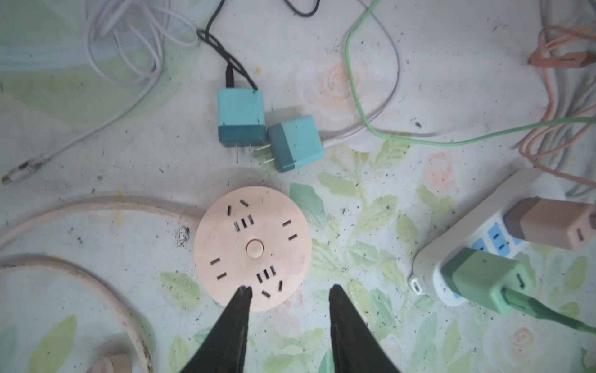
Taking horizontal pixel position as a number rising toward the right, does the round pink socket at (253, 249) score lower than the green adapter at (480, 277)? yes
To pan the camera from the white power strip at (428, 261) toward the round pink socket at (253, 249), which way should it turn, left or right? left
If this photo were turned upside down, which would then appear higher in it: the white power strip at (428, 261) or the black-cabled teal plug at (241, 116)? the white power strip
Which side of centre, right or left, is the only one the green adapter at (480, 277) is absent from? left
